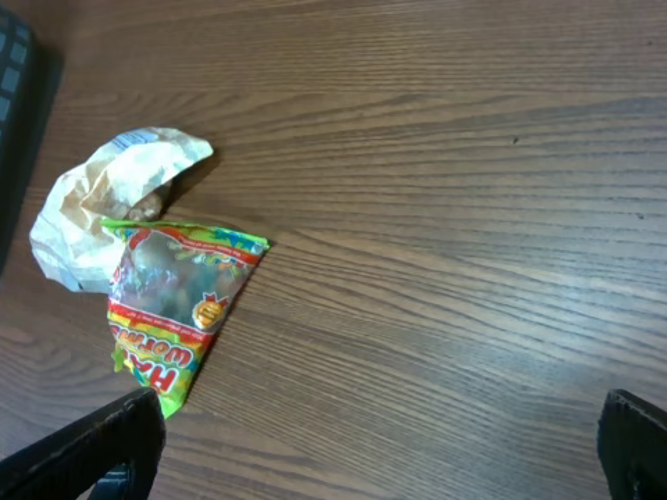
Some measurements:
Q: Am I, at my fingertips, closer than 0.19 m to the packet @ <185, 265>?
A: no
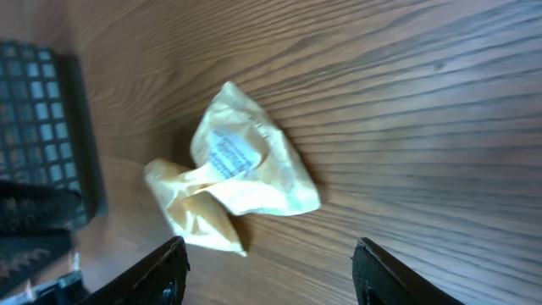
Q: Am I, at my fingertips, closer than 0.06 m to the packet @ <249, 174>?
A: no
